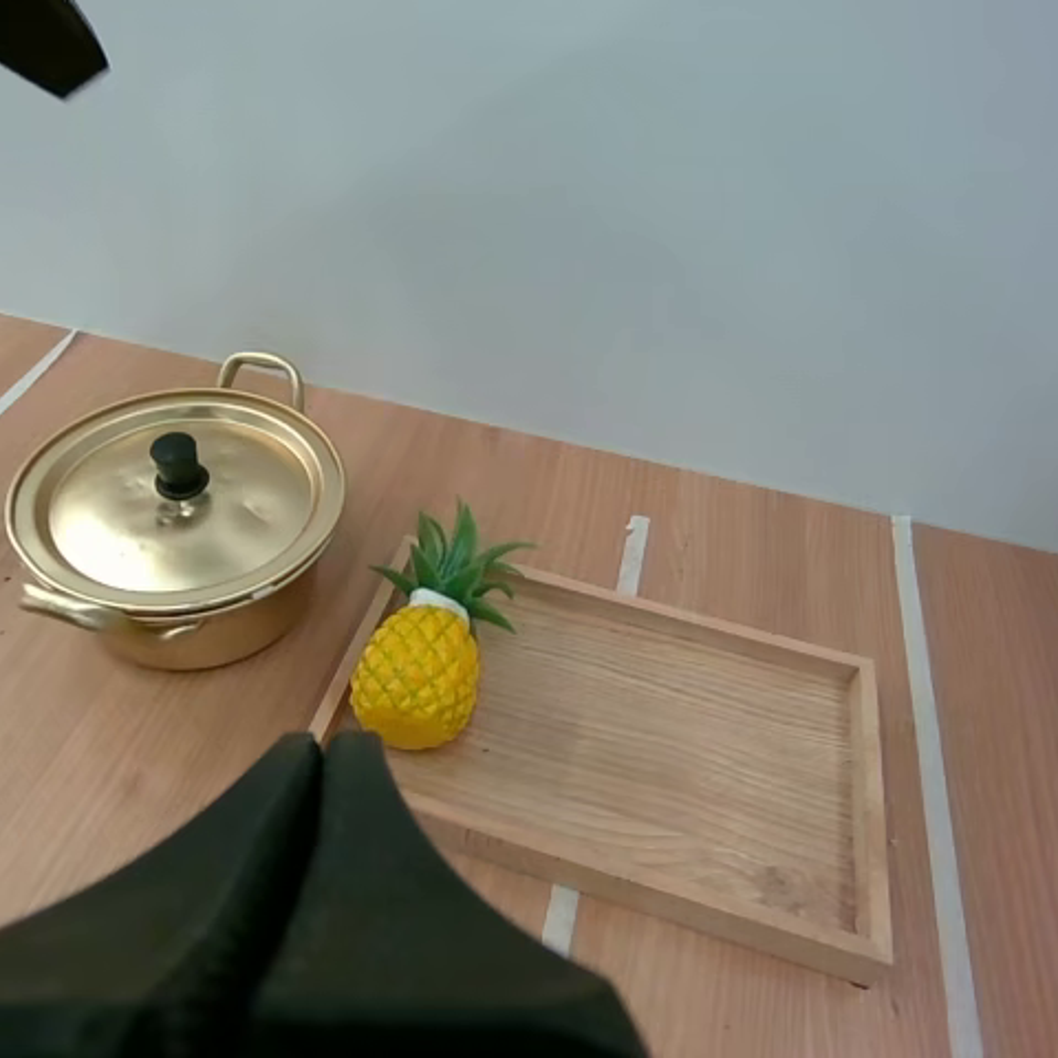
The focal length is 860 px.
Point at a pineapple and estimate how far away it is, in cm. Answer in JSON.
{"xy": [415, 673], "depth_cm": 37.4}
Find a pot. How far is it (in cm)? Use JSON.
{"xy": [170, 523], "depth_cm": 42.1}
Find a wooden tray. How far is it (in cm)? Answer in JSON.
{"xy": [666, 761], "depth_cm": 41.2}
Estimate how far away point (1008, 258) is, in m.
0.433
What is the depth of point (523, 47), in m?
0.432
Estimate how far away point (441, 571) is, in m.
0.427
